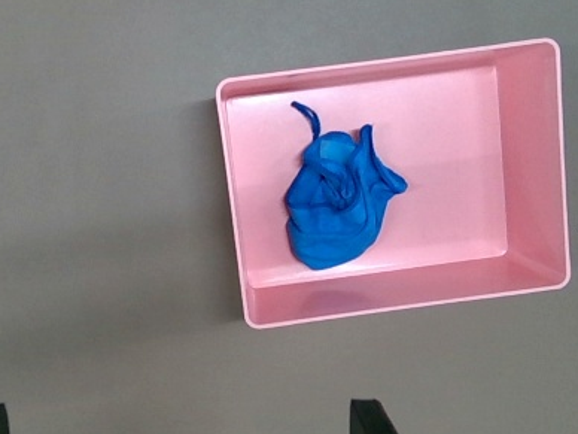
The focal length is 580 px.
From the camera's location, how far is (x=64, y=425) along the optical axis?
2.143 feet

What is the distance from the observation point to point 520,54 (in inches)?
23.61

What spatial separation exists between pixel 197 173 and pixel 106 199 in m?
0.104

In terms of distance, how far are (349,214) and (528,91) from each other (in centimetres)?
21.4

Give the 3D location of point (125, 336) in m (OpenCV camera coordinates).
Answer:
(-0.187, 0.136, 0.645)

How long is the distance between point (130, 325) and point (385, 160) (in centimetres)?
34.0

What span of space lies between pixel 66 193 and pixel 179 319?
0.191m

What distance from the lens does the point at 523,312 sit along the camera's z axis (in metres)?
0.701

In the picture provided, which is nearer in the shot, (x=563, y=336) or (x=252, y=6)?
(x=252, y=6)

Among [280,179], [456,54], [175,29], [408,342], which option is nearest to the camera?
[456,54]

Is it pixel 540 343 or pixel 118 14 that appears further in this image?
pixel 540 343

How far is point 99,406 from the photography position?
65.5cm

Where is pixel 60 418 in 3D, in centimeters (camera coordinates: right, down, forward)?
(-26.8, 23.6, 65.1)

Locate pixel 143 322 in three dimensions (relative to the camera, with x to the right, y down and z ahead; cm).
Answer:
(-16.6, 12.1, 64.5)

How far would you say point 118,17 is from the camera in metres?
0.586

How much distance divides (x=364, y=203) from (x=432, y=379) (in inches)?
9.25

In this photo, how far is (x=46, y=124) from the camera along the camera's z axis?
0.595 meters

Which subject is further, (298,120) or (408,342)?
(408,342)

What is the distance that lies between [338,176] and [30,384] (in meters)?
0.423

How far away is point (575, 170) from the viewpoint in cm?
67.9

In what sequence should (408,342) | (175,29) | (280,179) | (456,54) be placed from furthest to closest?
(408,342) > (280,179) > (175,29) > (456,54)

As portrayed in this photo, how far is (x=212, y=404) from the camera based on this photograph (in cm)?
67.2

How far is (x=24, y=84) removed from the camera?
58.5 cm
